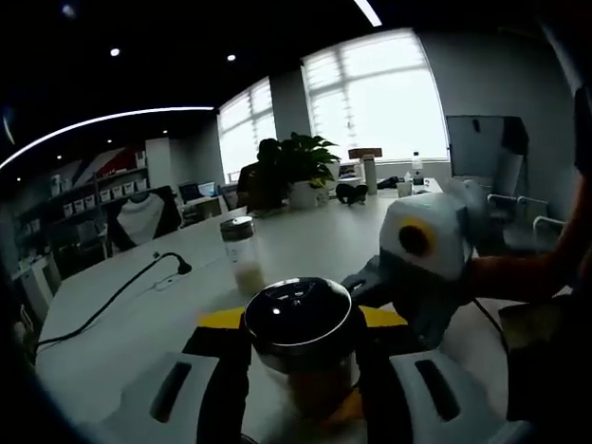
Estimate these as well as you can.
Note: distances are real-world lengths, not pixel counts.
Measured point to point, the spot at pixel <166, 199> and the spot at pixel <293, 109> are 235.0 centimetres apart.
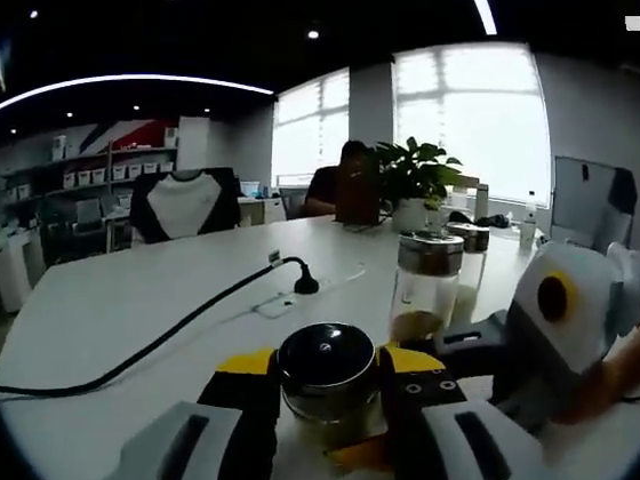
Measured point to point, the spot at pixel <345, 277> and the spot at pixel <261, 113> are 463.5 centimetres apart.
